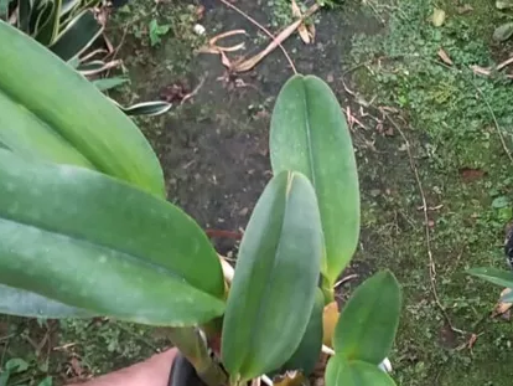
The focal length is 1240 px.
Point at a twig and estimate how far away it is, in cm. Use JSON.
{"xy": [426, 230], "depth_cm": 86.4}
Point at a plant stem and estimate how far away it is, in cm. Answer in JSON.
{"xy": [197, 354], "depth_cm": 54.0}
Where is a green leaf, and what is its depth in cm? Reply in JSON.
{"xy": [274, 278], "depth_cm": 48.3}
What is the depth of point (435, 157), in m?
0.888
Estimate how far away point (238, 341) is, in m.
0.504
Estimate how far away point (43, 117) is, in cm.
48.6
